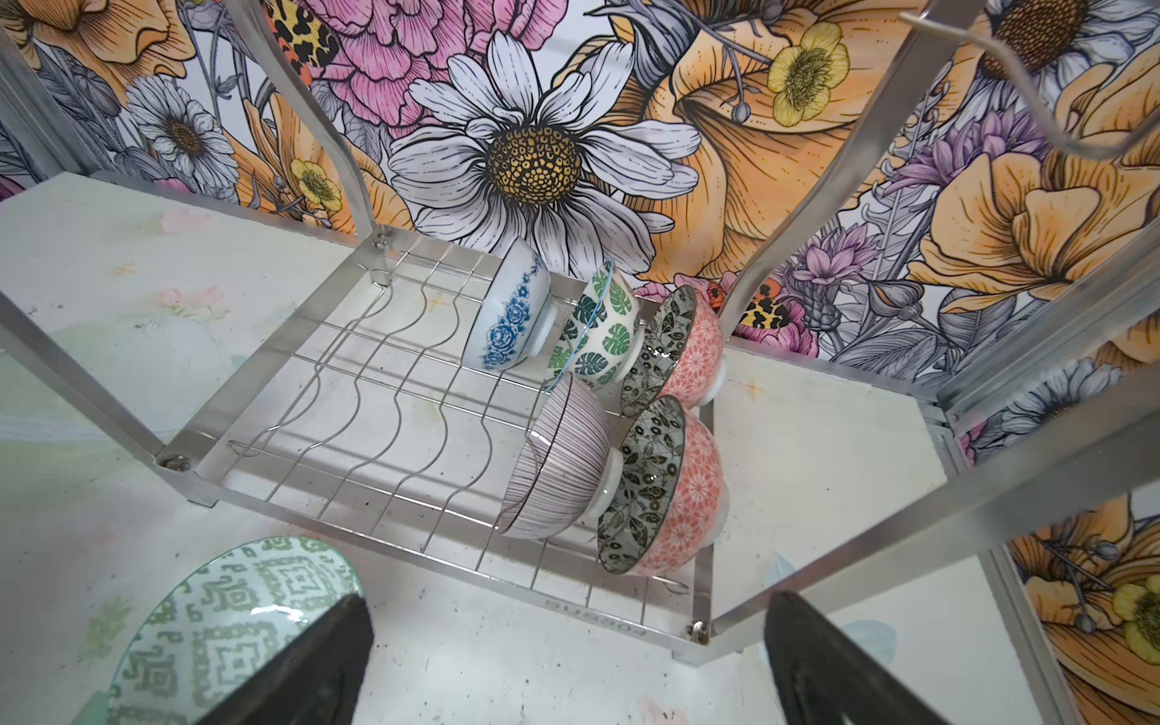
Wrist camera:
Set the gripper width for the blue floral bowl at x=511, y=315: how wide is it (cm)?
I'd say 5.4 cm.

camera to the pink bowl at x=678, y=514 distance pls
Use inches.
Estimated at 8.7 in.

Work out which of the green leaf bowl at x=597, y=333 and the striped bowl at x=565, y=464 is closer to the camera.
The striped bowl.

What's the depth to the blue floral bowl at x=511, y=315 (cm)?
Looks like 31.5 cm.

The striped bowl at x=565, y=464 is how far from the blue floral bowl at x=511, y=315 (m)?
I get 0.131 m.

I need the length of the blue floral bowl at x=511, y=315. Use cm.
It's 9.8 cm long.

